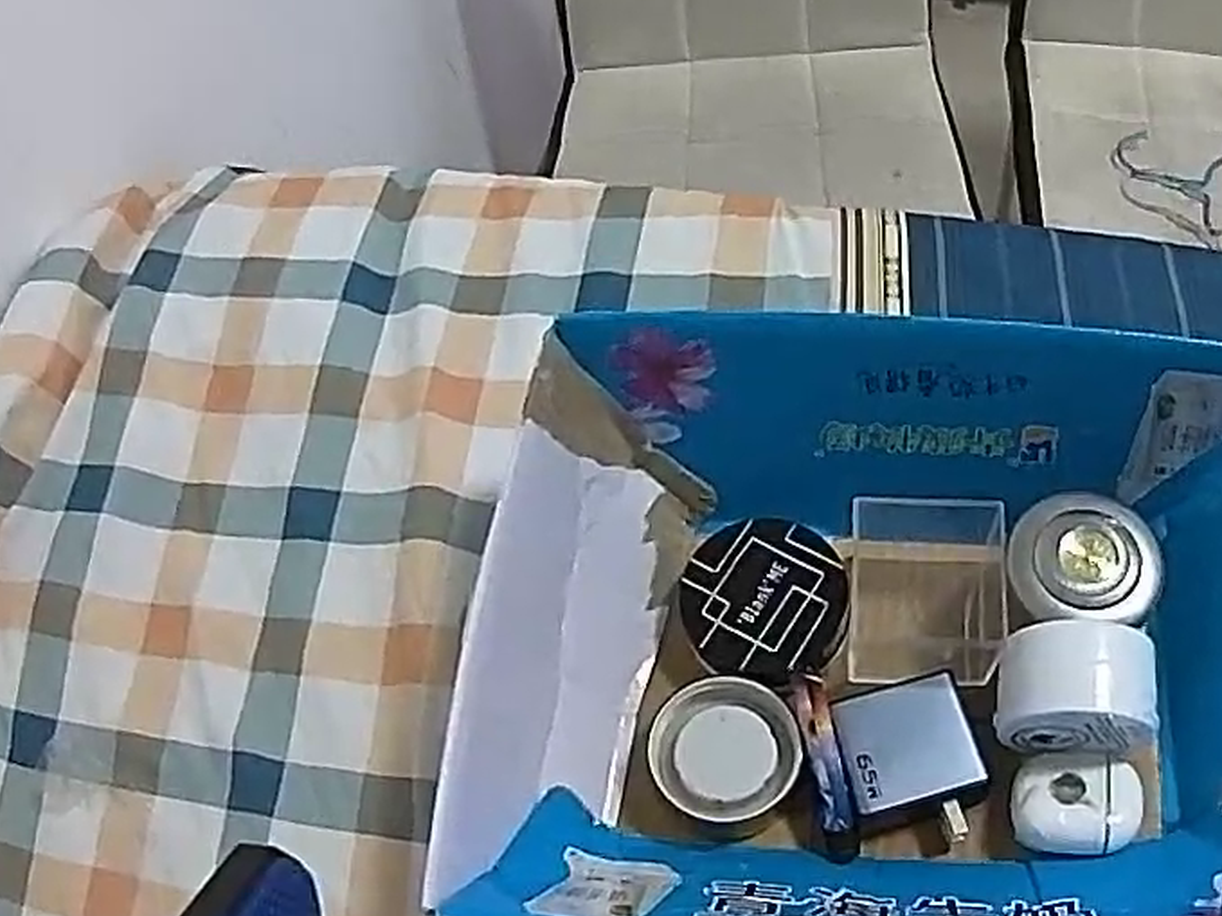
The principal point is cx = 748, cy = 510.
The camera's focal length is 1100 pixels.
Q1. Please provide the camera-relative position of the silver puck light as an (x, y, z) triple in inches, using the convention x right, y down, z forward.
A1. [5.2, 0.5, 17.2]

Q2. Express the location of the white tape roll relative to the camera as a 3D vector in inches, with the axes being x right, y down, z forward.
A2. [4.7, 2.4, 16.0]

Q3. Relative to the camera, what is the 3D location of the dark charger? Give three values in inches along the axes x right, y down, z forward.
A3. [2.2, 3.5, 17.1]

